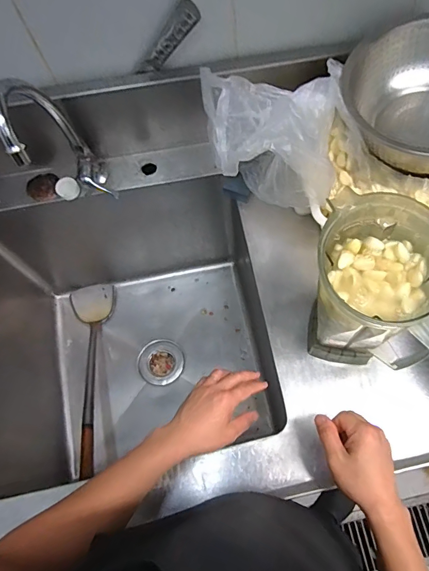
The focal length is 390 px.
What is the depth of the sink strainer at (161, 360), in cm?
102.7
